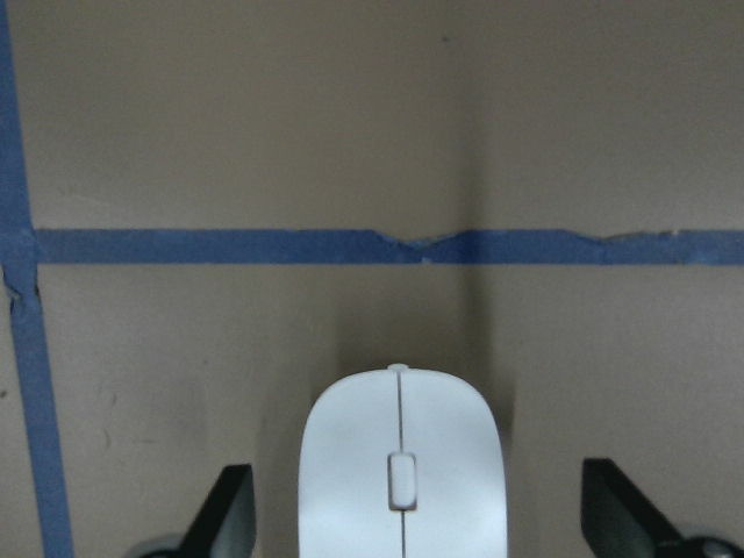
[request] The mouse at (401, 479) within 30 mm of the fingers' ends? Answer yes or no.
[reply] yes
